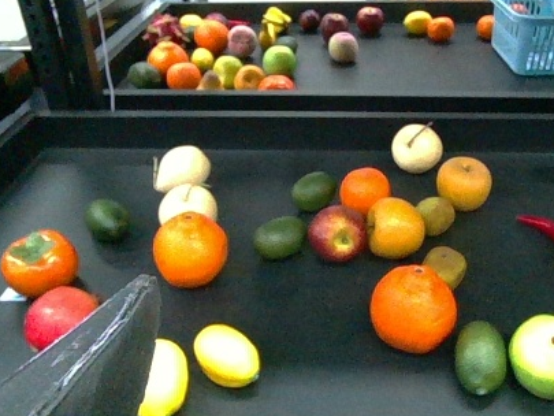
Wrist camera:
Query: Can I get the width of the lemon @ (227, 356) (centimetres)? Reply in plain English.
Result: roughly 7.7 centimeters
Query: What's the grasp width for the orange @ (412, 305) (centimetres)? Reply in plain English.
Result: It's about 9.4 centimeters across.
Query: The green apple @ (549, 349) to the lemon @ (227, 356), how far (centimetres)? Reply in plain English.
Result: ~33.4 centimeters
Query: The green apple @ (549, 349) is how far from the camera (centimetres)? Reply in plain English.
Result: Approximately 56.0 centimeters.
